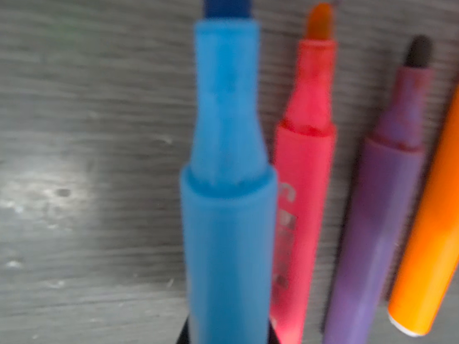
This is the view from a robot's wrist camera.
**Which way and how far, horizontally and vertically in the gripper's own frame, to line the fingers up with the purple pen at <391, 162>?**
It's 0.047 m to the right and 0.051 m up.

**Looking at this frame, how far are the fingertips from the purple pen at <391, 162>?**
That's about 0.070 m.

